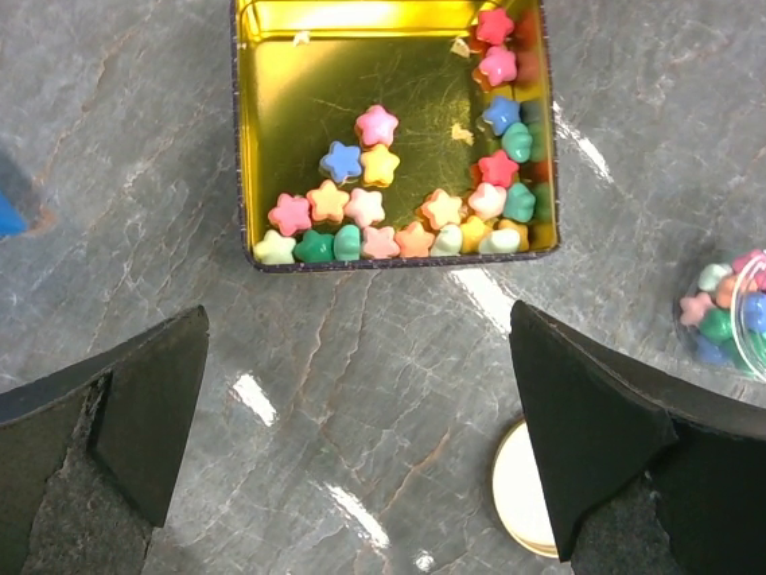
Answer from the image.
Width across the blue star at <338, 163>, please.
0.023 metres.
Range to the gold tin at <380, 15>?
0.323 metres.
